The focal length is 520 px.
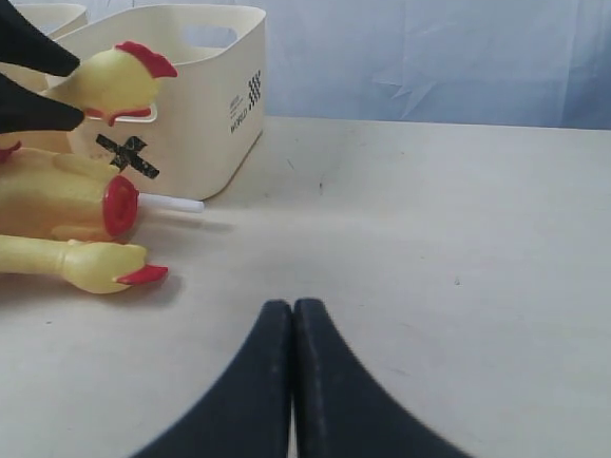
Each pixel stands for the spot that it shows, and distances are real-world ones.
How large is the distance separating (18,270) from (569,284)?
42.0cm

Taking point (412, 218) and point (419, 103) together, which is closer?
point (412, 218)

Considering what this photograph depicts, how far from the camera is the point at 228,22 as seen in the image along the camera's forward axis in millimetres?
631

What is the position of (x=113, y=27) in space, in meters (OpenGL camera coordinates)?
(-0.218, 0.229, -0.578)

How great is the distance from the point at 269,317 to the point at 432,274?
13.17 inches

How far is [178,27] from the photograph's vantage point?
65.1 centimetres

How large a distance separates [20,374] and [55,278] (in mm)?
98

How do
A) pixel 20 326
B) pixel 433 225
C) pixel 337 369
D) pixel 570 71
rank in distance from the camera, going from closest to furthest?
1. pixel 337 369
2. pixel 20 326
3. pixel 433 225
4. pixel 570 71

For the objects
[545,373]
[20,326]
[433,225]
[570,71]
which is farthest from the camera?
[570,71]

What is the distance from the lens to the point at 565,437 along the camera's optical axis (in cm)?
30.8

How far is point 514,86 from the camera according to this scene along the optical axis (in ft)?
2.435

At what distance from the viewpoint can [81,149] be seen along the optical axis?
487mm

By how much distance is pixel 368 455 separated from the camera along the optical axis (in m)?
0.063

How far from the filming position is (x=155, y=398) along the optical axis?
1.085ft

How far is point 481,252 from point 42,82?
43.8cm

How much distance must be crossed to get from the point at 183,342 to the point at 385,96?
0.548m

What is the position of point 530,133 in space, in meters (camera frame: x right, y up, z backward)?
(0.270, 0.115, -0.632)

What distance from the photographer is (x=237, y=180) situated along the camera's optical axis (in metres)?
0.550

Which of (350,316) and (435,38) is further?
(435,38)

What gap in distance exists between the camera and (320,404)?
77 mm

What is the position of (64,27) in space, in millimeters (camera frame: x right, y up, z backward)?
(-256, 214, -541)

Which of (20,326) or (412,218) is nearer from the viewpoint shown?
(20,326)

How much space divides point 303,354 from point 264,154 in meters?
0.520
